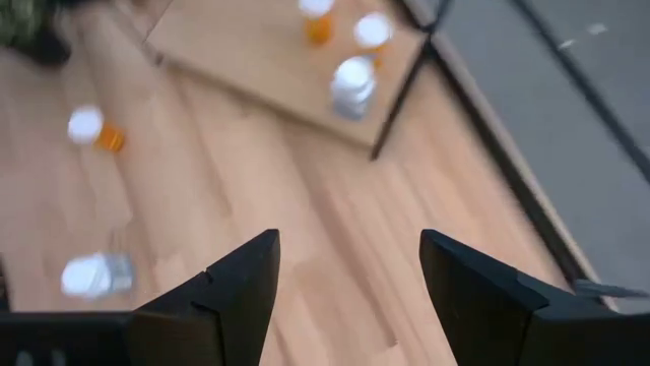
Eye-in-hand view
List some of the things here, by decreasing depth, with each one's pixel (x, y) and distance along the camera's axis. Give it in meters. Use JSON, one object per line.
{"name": "wooden shelf", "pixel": [260, 49], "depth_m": 0.503}
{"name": "orange pill bottle", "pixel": [86, 125], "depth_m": 0.455}
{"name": "clear bottle with white cap", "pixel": [96, 276], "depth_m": 0.400}
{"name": "clear bottle with white cap", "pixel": [353, 82], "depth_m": 0.392}

